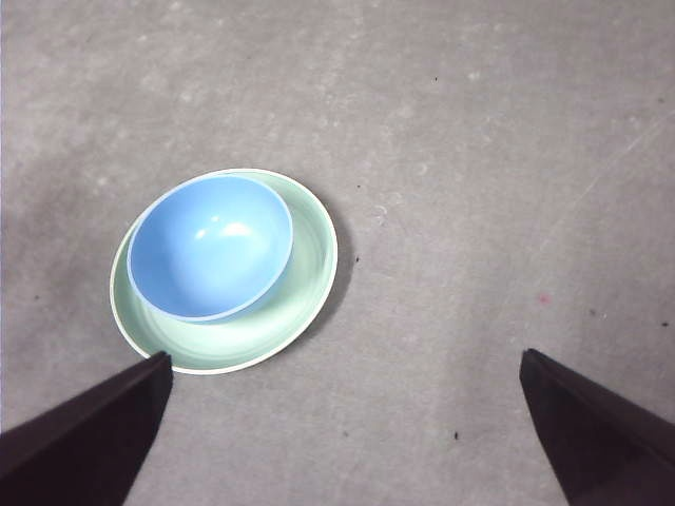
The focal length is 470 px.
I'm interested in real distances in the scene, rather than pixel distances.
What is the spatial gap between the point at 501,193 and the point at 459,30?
238mm

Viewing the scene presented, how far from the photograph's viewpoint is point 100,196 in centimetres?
49.4

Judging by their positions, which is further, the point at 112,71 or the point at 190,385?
the point at 112,71

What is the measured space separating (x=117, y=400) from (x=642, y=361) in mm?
382

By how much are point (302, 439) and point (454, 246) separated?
0.206m

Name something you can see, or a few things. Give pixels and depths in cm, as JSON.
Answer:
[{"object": "plate", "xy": [307, 285], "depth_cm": 42.3}, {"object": "bowl", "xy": [212, 246], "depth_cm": 45.1}]

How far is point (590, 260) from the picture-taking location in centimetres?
40.5

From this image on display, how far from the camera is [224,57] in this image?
22.94 inches

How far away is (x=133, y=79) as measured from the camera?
0.580 m

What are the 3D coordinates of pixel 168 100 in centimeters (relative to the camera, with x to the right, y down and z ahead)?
(-20.6, -17.6, 55.5)

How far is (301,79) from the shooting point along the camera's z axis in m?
0.550

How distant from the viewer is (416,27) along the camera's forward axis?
0.573 m

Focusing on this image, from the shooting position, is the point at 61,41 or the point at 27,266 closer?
the point at 27,266

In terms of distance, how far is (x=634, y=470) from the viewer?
81mm

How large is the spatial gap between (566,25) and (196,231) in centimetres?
47.1

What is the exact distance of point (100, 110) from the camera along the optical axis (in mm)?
559

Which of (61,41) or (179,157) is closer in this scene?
(179,157)

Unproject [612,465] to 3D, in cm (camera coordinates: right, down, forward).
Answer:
(4.8, 3.9, 8.7)
